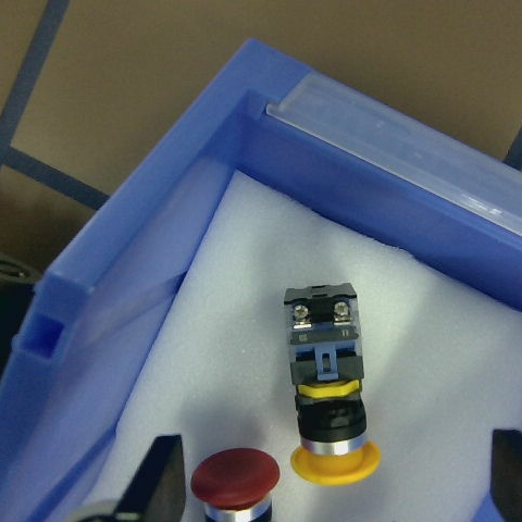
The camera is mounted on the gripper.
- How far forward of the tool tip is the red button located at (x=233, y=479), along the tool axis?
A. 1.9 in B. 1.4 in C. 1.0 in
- A
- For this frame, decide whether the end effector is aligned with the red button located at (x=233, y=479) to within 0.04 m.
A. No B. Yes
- A
